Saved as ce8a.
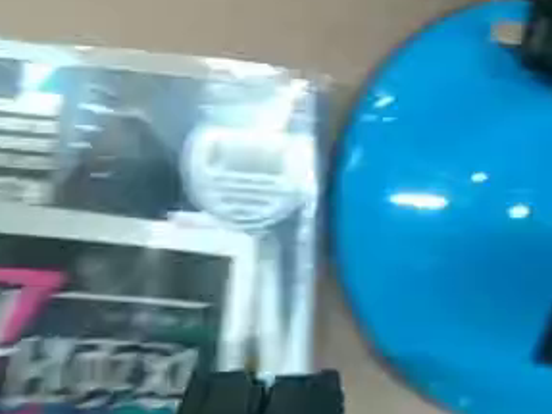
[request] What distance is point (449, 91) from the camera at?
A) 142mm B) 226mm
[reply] B)
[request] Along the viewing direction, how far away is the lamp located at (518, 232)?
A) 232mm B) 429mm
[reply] A)
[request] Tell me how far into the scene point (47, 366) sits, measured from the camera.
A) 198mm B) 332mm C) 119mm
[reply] A)
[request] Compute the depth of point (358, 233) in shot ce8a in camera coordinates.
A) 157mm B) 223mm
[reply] B)
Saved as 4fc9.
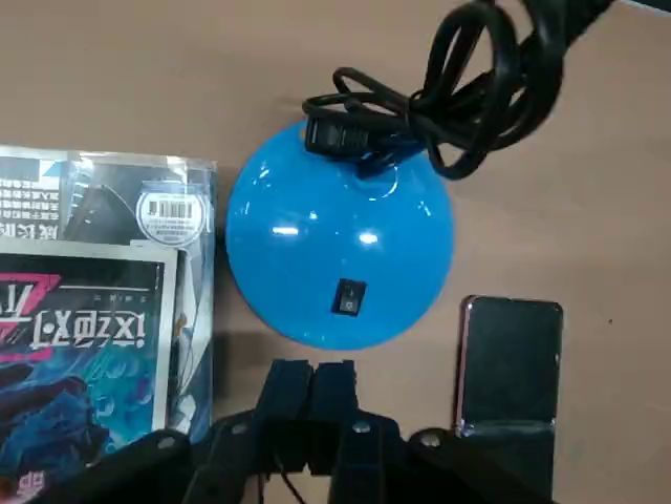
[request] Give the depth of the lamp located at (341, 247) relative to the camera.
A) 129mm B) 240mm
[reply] B)
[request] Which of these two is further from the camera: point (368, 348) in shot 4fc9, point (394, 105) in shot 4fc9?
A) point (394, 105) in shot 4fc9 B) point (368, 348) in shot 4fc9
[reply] B)
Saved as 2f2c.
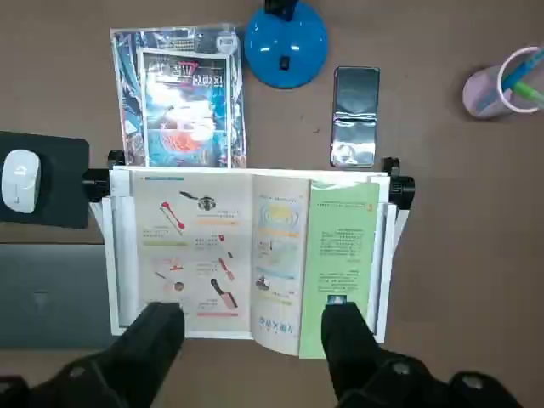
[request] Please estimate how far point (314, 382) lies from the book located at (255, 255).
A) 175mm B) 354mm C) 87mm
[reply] B)
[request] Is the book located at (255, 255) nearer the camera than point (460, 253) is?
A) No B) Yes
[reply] B)
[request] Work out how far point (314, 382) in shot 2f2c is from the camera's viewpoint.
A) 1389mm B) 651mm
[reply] B)
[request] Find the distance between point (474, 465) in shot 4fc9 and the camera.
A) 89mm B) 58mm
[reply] A)
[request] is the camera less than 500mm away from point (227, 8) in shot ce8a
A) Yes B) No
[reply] A)
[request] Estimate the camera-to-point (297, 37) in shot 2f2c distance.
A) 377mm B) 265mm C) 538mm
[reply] C)
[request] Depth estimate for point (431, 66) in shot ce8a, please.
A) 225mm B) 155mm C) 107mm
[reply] A)
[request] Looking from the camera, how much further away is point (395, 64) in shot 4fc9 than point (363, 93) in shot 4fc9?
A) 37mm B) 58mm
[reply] B)
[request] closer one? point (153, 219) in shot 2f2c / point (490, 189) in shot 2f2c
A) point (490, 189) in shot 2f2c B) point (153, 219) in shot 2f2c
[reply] B)
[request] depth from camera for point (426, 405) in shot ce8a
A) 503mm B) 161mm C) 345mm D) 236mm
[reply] D)
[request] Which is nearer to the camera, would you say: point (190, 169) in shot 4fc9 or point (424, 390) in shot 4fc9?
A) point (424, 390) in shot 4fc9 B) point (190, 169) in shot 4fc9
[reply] B)
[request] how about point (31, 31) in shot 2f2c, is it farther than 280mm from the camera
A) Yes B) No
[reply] A)
